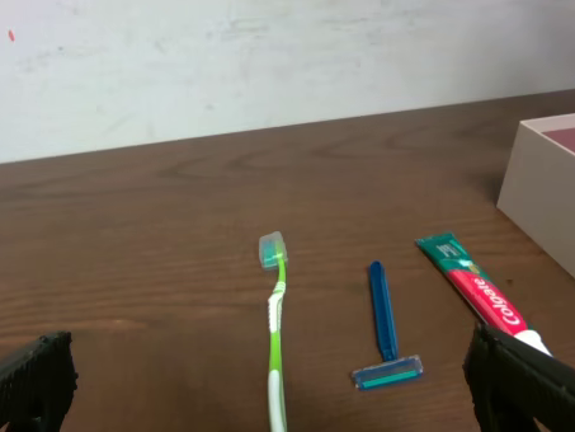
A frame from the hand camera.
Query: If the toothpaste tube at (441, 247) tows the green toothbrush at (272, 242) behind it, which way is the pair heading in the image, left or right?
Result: right
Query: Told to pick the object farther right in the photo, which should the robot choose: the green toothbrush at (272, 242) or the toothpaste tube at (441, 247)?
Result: the toothpaste tube
